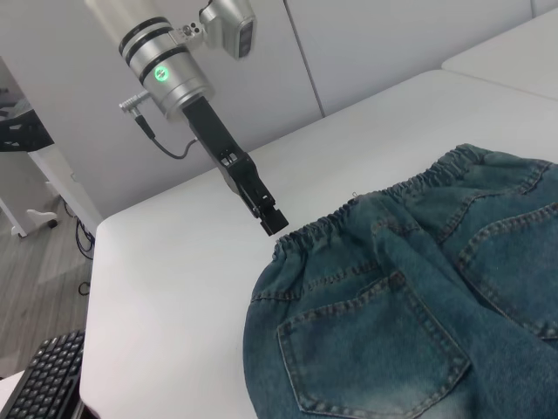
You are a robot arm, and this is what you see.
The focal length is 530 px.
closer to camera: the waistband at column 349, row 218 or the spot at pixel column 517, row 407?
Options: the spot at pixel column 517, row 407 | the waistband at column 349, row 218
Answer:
the spot at pixel column 517, row 407
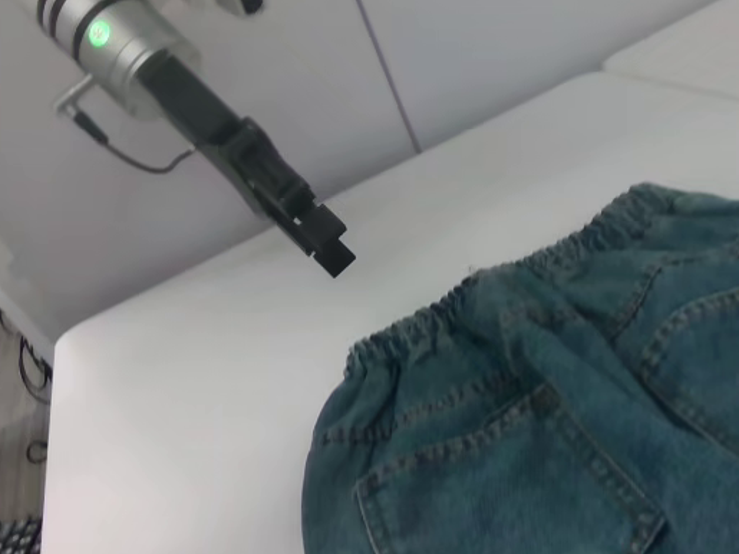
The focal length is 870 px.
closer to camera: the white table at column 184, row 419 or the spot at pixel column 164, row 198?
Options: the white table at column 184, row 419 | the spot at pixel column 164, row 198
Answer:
the white table at column 184, row 419
